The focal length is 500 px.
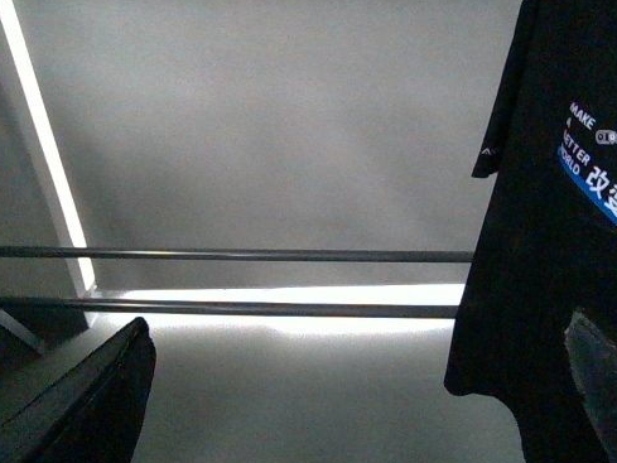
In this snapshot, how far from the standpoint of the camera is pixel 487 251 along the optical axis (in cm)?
77.0

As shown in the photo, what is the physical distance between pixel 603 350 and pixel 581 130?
1.865ft

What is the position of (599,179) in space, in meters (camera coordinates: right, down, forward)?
(0.324, -0.058, 0.553)

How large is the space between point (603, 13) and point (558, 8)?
0.069 meters

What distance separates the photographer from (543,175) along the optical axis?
65.7 centimetres

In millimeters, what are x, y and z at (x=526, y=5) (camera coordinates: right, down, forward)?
(268, -277, 602)

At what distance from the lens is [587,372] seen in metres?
0.094

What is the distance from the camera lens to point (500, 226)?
73.6 centimetres

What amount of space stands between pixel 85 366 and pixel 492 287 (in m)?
0.787

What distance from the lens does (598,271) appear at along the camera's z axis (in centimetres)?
57.2

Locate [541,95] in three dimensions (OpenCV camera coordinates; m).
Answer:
(0.290, -0.169, 0.615)

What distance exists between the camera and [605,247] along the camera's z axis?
556 millimetres

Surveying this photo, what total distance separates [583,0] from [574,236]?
0.883 ft

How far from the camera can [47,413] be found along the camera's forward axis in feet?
0.238

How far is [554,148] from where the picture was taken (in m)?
0.628

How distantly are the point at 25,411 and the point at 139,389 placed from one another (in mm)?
24

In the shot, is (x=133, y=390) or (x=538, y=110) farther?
(x=538, y=110)

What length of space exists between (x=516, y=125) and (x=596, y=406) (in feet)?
2.063

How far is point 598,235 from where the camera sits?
0.566 metres
